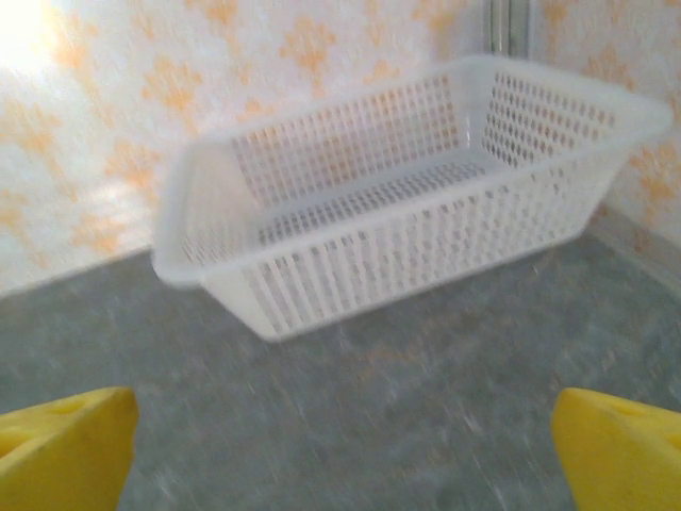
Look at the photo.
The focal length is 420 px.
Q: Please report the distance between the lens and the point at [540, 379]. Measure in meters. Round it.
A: The estimated depth of the point at [540, 379] from the camera is 0.25 m.
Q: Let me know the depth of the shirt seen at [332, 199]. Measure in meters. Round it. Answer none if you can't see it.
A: none
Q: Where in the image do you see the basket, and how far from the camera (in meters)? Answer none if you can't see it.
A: [394, 213], 0.24 m
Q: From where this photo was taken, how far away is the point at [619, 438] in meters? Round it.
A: In camera coordinates, the point at [619, 438] has a depth of 0.07 m.
